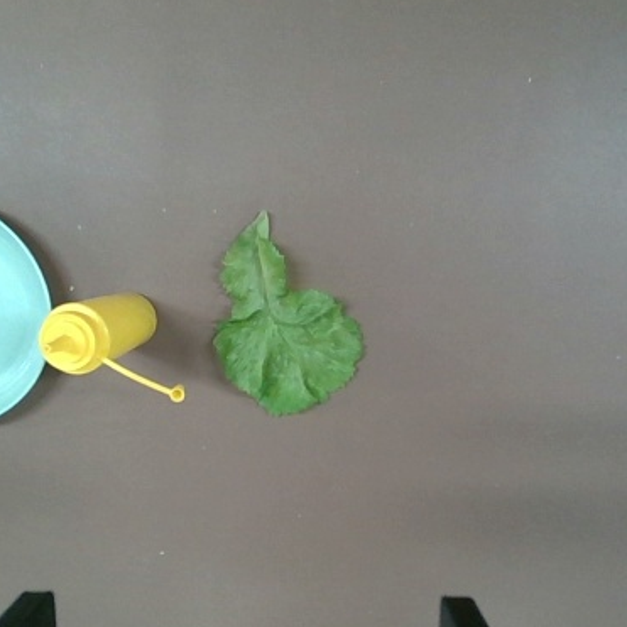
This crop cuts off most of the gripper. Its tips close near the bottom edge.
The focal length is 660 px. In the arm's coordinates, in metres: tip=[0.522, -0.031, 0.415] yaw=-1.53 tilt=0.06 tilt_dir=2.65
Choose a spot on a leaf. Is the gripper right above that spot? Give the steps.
Leaf: pixel (289, 348)
Going straight down, the gripper lands at: (293, 363)
Offset right in the picture ≈ -0.004 m
Offset up in the picture ≈ 0.012 m
Picture right, in the arm's axes = (cos(yaw), sin(yaw)) = (cos(-1.53), sin(-1.53)) = (0.041, -0.999)
Picture up, in the arm's axes = (-sin(yaw), cos(yaw)) = (0.999, 0.041)
Move = offset right × picture right + offset up × picture up = -0.004 × (0.041, -0.999) + 0.012 × (0.999, 0.041) = (0.012, 0.004) m
Target = tip + move = (0.522, -0.031) + (0.012, 0.004) = (0.534, -0.027) m
Length of the move = √(0.012² + 0.004²) = 0.013 m
Lined up (within 0.02 m)? 0.013 < 0.02, so yes
